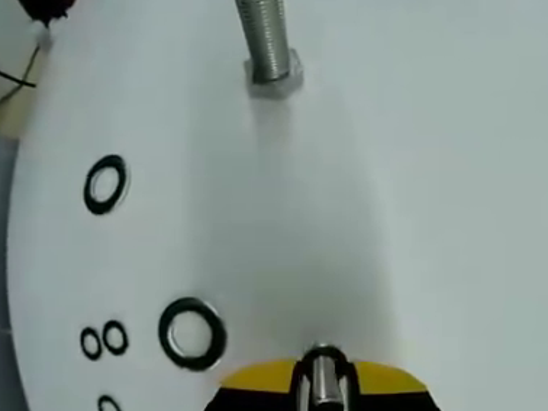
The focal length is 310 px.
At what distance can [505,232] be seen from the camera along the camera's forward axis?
0.122 m

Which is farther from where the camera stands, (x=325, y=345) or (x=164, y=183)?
(x=164, y=183)

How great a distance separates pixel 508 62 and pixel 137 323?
0.281 m

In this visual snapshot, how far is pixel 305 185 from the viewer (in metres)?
0.144

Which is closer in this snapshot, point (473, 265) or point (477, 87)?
point (473, 265)

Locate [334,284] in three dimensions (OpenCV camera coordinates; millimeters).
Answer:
(26, 35, 130)

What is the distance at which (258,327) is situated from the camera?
12.9cm

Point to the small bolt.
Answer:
(325, 394)

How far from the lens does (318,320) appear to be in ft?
0.414

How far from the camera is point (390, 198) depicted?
0.136m

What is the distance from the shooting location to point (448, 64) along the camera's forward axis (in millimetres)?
154

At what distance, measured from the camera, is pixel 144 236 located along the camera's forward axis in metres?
0.150

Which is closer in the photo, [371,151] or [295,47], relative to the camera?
[371,151]

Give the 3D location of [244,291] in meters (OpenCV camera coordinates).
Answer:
(-0.014, 0.039, 0.135)

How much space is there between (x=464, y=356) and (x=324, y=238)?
8.9 cm

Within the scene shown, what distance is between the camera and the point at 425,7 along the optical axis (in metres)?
0.171

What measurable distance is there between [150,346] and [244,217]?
81 millimetres

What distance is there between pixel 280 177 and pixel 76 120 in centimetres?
16.2

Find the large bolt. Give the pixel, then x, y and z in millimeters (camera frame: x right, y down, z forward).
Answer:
[263,26], at (-7, -79, 119)
